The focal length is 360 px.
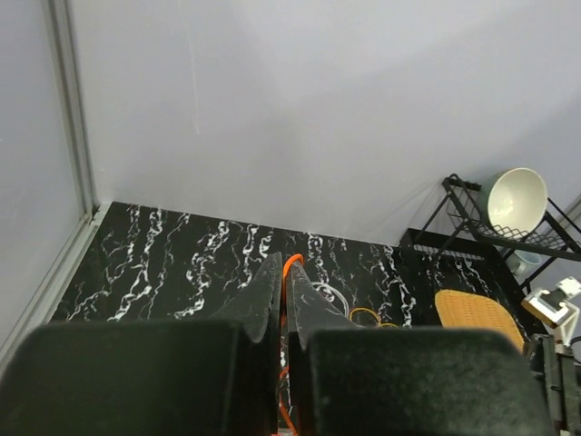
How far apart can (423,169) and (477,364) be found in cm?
85.3

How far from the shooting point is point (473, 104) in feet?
2.354

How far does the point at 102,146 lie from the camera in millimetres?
752

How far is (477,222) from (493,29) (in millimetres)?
374

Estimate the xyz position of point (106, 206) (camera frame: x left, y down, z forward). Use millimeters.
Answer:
(442, -35, 840)

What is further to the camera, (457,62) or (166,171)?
(166,171)

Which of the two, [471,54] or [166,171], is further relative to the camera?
[166,171]

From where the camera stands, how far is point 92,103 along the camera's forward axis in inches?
27.00

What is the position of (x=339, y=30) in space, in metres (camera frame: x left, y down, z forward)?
(-0.083, -0.334, 0.614)

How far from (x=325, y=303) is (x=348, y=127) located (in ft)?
2.262

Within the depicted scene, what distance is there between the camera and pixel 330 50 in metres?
0.636

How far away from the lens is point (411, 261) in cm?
90.6

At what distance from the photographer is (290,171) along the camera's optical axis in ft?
2.668

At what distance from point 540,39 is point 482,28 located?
0.381 feet

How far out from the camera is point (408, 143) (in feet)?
2.536

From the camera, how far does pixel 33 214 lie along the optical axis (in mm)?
623

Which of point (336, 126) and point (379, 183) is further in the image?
point (379, 183)

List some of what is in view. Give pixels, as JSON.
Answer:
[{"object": "orange cable", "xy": [289, 262]}]
